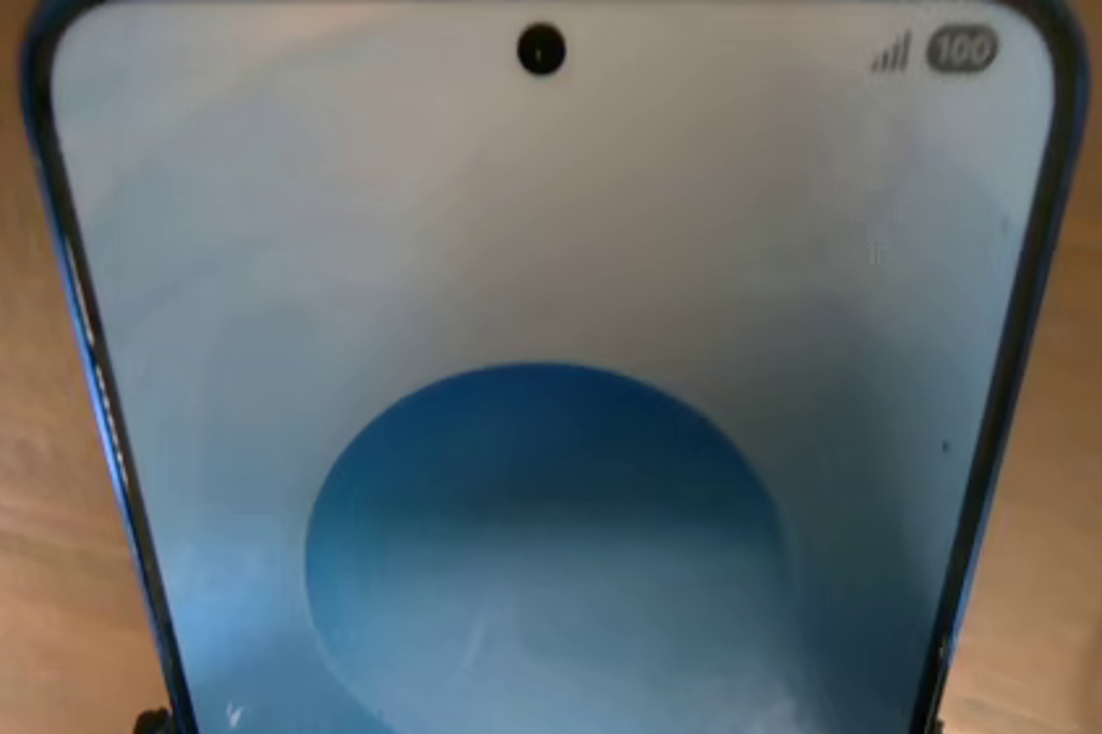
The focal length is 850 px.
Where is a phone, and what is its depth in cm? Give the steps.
Pixel: (557, 275)
Opposite edges: (113, 470), (996, 470)
Span in the image = 996 - 113 = 883 px
Real span ≈ 7.8 cm
Depth = focal length × real span / span in the image = 850 × 7.8 / 883 = 7.5 cm
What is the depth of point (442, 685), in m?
0.084
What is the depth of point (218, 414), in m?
0.073
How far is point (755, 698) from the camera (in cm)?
8.4
